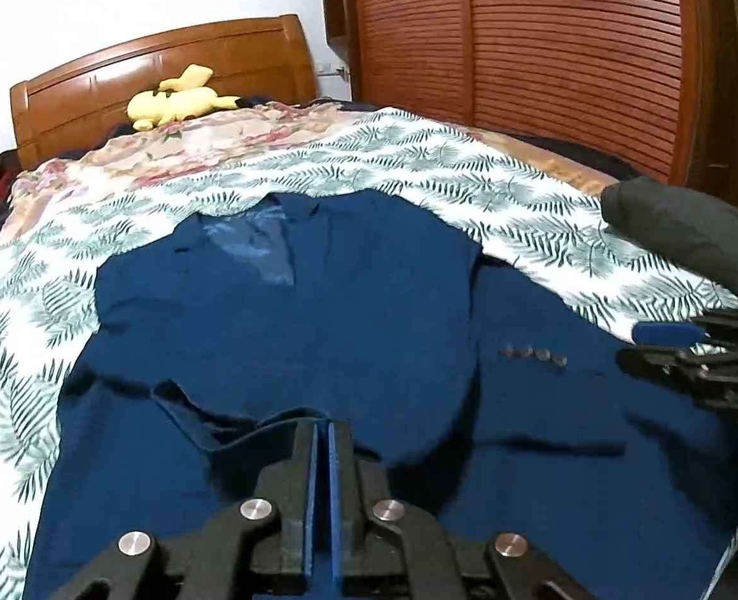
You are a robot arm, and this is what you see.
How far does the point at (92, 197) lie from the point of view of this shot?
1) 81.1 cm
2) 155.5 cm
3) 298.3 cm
1
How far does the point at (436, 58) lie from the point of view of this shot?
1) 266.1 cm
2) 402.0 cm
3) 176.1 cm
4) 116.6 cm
4
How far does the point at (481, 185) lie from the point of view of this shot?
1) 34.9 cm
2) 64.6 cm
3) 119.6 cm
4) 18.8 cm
2
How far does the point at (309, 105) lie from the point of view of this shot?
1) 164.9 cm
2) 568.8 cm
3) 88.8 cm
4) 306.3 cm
1
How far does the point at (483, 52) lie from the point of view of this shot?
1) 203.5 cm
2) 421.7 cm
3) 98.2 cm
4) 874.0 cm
3
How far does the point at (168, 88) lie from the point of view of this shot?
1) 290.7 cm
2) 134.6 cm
2
